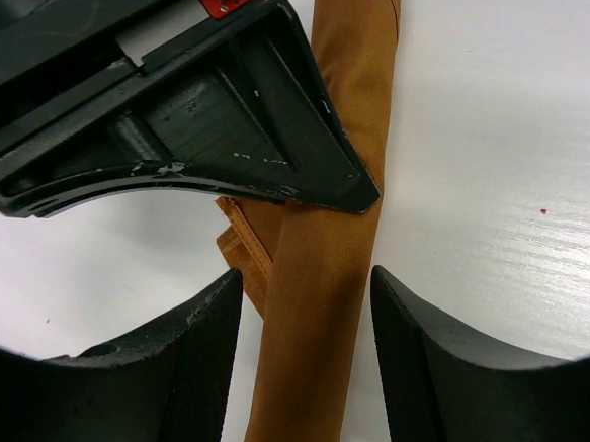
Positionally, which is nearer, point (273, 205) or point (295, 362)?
point (295, 362)

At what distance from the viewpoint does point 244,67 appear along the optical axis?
0.417 ft

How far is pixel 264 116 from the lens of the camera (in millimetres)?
133

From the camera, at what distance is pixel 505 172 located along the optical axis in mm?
159

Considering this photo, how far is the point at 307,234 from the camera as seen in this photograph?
0.15 m

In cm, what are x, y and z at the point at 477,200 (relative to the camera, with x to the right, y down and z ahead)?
(7.5, -0.8, 16.2)

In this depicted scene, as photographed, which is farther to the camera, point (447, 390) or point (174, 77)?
point (174, 77)

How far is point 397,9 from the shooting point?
0.18 metres

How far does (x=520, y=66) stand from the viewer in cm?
16.5

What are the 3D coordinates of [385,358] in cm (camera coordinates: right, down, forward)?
(2.8, 4.3, 12.1)

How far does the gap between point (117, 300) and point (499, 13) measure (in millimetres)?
251

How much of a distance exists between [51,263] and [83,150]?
205 mm

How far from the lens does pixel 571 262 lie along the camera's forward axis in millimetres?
142

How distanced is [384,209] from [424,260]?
0.095 feet

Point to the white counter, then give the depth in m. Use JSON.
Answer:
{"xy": [504, 184], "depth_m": 0.158}

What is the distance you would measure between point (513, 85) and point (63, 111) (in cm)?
16.7

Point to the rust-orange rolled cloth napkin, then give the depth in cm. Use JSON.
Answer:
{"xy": [317, 325], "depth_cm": 15.0}

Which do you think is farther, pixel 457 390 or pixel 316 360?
pixel 316 360

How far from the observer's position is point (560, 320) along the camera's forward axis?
140 millimetres
